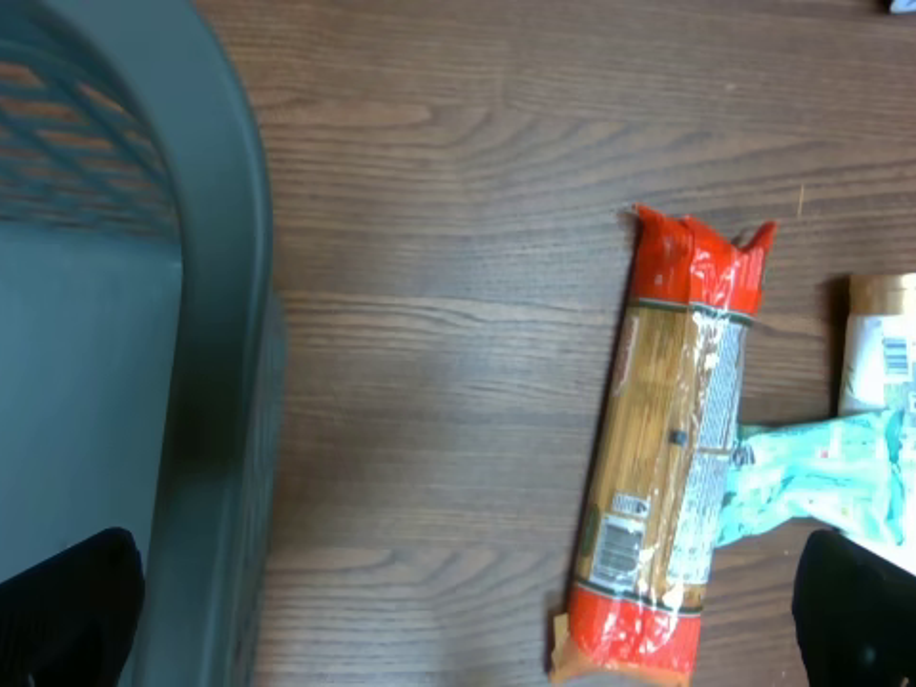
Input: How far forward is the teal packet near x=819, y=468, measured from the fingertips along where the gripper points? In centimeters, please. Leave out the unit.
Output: 24.3
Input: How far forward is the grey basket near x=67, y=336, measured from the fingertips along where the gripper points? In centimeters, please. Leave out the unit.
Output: 25.2
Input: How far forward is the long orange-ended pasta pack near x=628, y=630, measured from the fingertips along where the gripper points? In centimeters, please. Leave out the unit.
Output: 19.2
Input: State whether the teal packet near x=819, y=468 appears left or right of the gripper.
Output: right
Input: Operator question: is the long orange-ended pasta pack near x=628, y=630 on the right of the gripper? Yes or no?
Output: yes
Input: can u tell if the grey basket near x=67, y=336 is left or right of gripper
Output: left
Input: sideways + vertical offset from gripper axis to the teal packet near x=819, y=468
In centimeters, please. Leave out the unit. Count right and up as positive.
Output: (22.7, -16.7)
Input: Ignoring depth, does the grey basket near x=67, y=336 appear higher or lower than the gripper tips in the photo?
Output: higher
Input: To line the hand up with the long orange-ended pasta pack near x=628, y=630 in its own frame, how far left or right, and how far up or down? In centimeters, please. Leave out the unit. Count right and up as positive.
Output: (10.5, -25.1)
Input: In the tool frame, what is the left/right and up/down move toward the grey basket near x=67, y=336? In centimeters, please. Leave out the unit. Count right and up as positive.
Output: (-22.7, -8.1)
